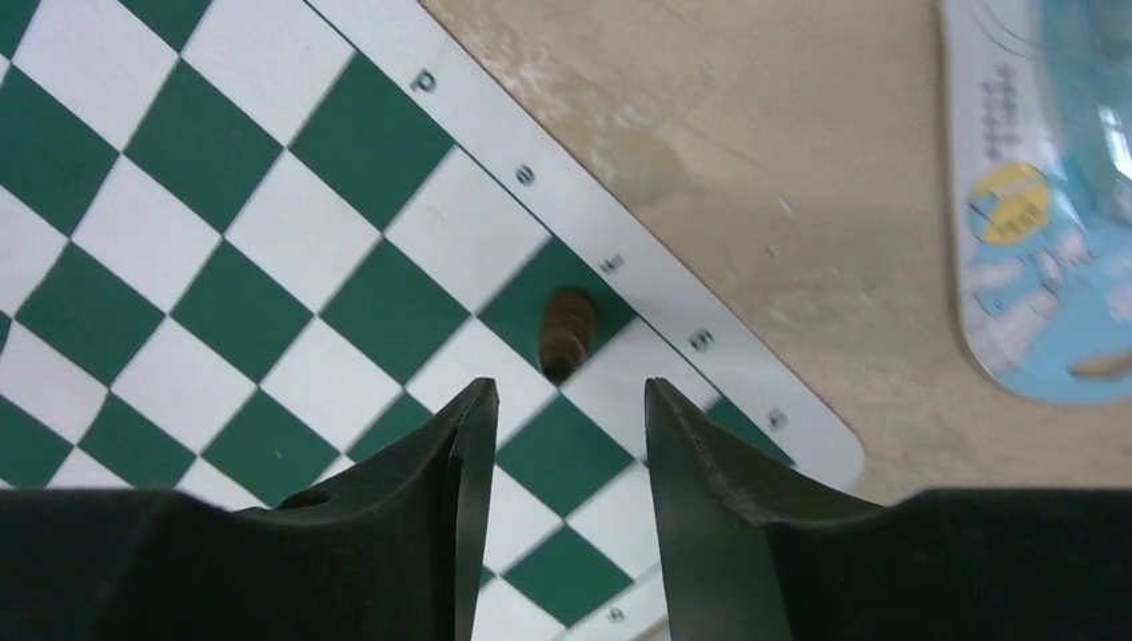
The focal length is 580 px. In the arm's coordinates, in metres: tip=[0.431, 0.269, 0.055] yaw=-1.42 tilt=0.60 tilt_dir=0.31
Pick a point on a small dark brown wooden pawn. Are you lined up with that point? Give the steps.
Small dark brown wooden pawn: pixel (572, 314)
Where the gripper would land, going straight down: (583, 344)
Error right in the picture ≈ -0.002 m
Error up in the picture ≈ 0.014 m
Picture right, in the arm's axes = (cos(yaw), sin(yaw)) = (cos(-1.42), sin(-1.42)) = (0.150, -0.989)
Picture up, in the arm's axes = (-sin(yaw), cos(yaw)) = (0.989, 0.150)
Move = error right × picture right + error up × picture up = -0.002 × (0.150, -0.989) + 0.014 × (0.989, 0.150) = (0.014, 0.004) m
New position = tip + move = (0.431, 0.269) + (0.014, 0.004) = (0.445, 0.273) m
Length of the move = √(0.014² + 0.004²) = 0.015 m
Lined up (within 0.02 m)? 0.015 < 0.02, so yes
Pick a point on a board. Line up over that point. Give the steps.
Board: pixel (301, 219)
Where the gripper would land, going straight down: (583, 344)
Error right in the picture ≈ -0.087 m
Error up in the picture ≈ 0.039 m
Picture right, in the arm's axes = (cos(yaw), sin(yaw)) = (cos(-1.42), sin(-1.42)) = (0.150, -0.989)
Picture up, in the arm's axes = (-sin(yaw), cos(yaw)) = (0.989, 0.150)
Move = error right × picture right + error up × picture up = -0.087 × (0.150, -0.989) + 0.039 × (0.989, 0.150) = (0.026, 0.092) m
New position = tip + move = (0.431, 0.269) + (0.026, 0.092) = (0.457, 0.361) m
Length of the move = √(0.026² + 0.092²) = 0.096 m
Lined up to begin with (within 0.02 m)? 0.096 ≥ 0.02, so no
